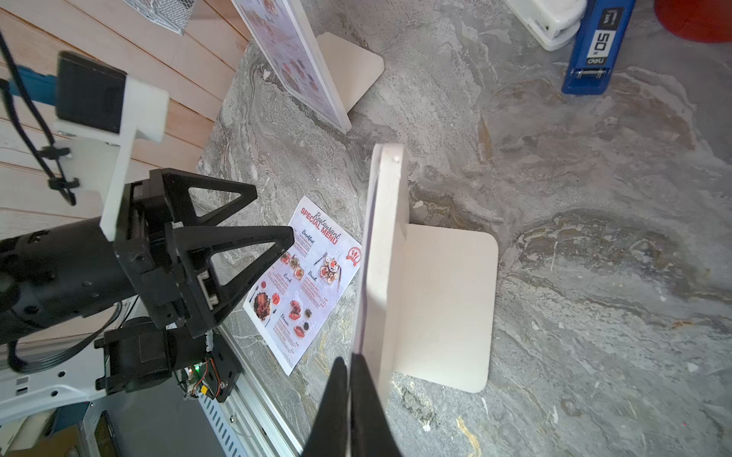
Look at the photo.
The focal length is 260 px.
Operator: Would you say the surface at (436, 288) is behind the surface at (211, 270), depth-wise, from the camera's view? Answer in JSON.
Robot: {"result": true}
Operator: Depth of the surface at (568, 394) from the viewer? Report lengths in centimetres. Answer in JSON.
Robot: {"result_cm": 22.1}
Operator: Estimate, in the real 3D scene, the distance from the surface at (211, 270) to the surface at (436, 288). Report lengths in centimetres. Answer in JSON.
Robot: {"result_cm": 22.1}
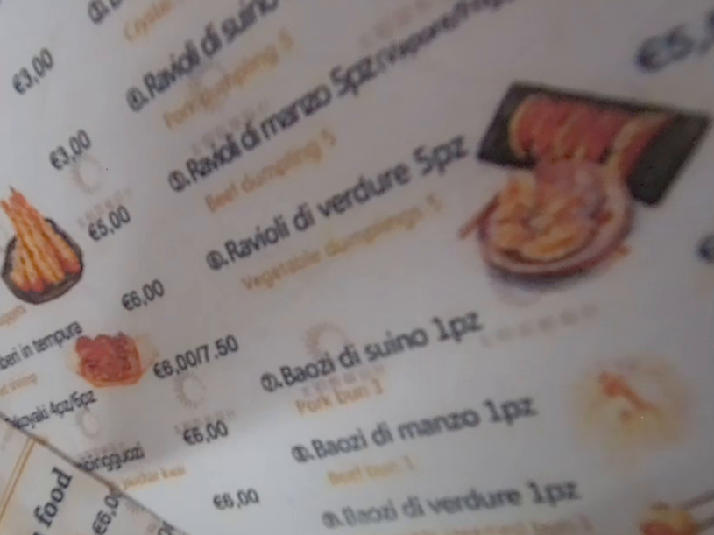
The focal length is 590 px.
Operator: Would you say the surface at (536, 21) is behind the surface at (126, 416), depth-wise, from the camera's view? Answer in JSON.
Robot: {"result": false}
Operator: Depth of the surface at (543, 222) from the viewer? Report lengths in centimetres. Answer in JSON.
Robot: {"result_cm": 7.4}
Operator: Estimate, in the real 3D scene, the distance from the surface at (126, 416) to the surface at (354, 77). Report lengths in centimetres. Answer in JSON.
Robot: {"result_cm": 6.8}
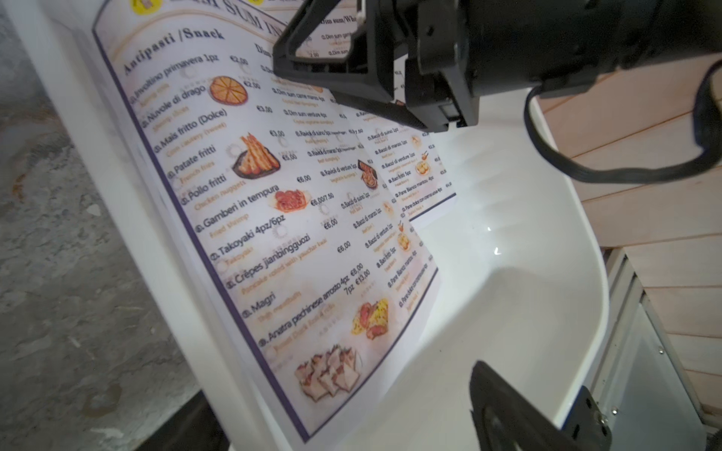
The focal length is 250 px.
Operator: Would you say the surface at (509, 47) is behind the surface at (473, 172), depth-wise, from the camera's view? Answer in JSON.
Robot: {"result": false}
Operator: Depth of the surface at (570, 435) from the viewer? Report lengths in centimetres. Answer in JSON.
Robot: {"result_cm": 23.7}
Operator: Estimate, in the real 3D scene, the distance from the surface at (570, 435) to the surface at (609, 222). Report lengths in centimetres. Answer in JSON.
Robot: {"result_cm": 27.4}
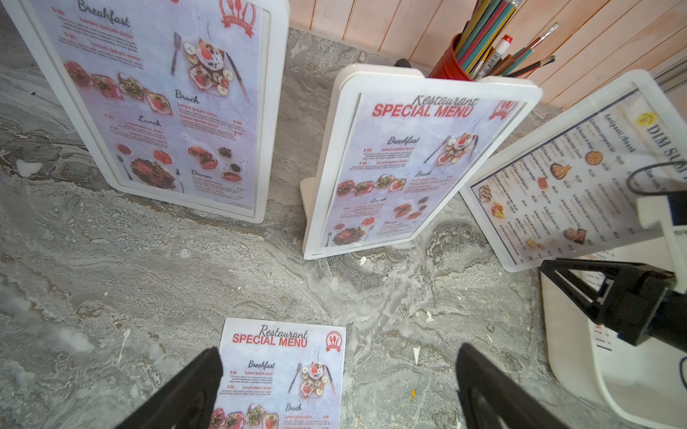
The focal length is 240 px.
Operator: Would you say the surface at (619, 329) is behind the surface at (584, 365), depth-wise, from the camera's view? Answer in JSON.
Robot: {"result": false}
Operator: Depth of the surface at (458, 112) from the viewer? Report lengths in centimetres. Answer in JSON.
Robot: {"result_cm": 17.3}
Operator: Estimate, in the real 3D scene, the distance from the surface at (584, 365) to the surface at (458, 112). Report lengths in centimetres. Answer in JSON.
Robot: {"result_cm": 36.0}
